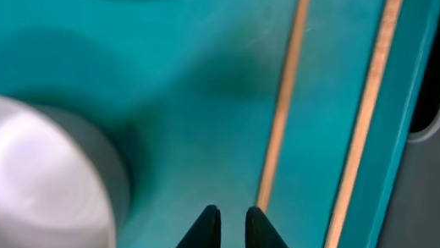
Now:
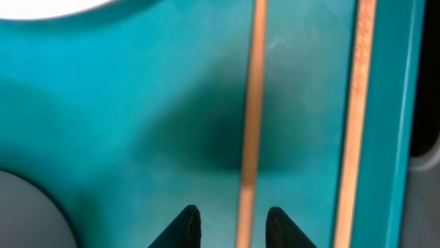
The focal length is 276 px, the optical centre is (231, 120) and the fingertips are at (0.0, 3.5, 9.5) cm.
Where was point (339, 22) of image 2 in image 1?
[367, 15]
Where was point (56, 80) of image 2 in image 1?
[113, 36]
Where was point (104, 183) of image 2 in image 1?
[148, 108]
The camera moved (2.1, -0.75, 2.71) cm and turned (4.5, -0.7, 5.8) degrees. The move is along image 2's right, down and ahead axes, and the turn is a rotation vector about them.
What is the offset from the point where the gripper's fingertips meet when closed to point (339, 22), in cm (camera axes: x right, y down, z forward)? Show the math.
Same point in image 1: (367, 15)
Lens distortion: small, but the parallax is too slight for a reliable depth
Depth ≈ 12.3 cm
Right of the camera = (x − centre x) × depth ÷ focal length = (339 − 231) × 12.3 ÷ 276 = 4.8 cm
Down from the camera = (y − centre y) × depth ÷ focal length = (22 − 120) × 12.3 ÷ 276 = -4.4 cm
Offset = (right, down, depth) − fingertips = (4.8, -4.4, 12.3) − (0.0, 3.5, 9.5) = (4.8, -7.9, 2.8) cm
Would closing now pinch that exact spot? no
